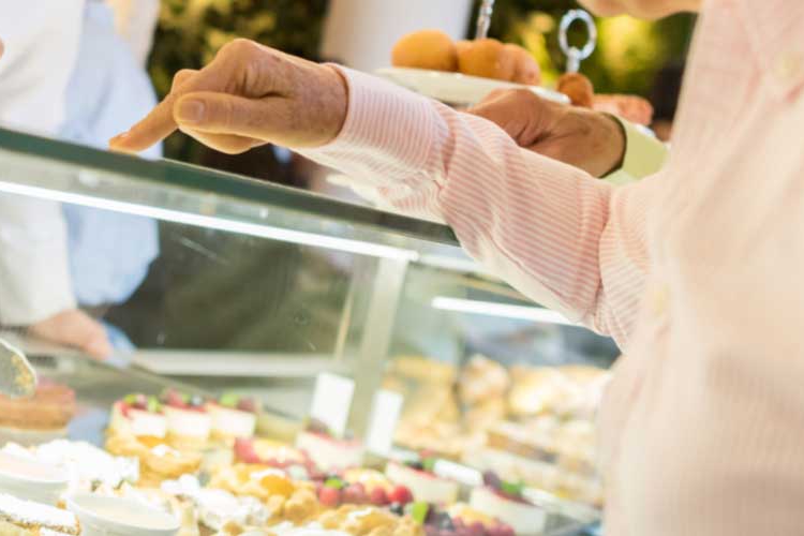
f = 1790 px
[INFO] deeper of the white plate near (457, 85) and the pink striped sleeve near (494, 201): the white plate
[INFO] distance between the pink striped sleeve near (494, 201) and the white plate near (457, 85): 413mm
